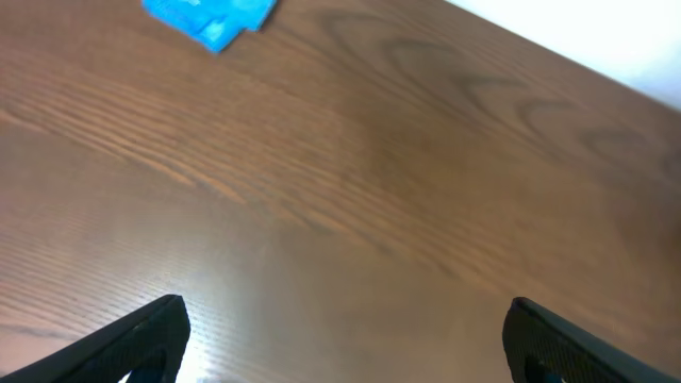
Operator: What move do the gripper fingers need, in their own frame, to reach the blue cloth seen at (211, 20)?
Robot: Estimate: 6.0 inches left, 3.0 inches up and 14.5 inches forward.
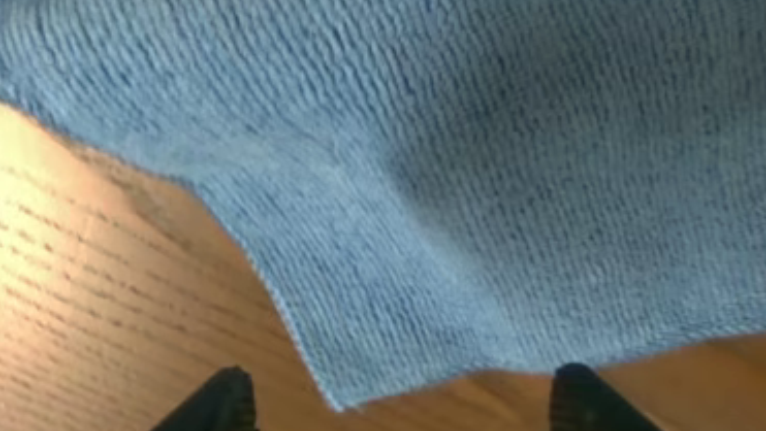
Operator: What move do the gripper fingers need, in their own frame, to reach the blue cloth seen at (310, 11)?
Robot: Estimate: 0.6 inches left, 1.9 inches up and 1.9 inches forward.
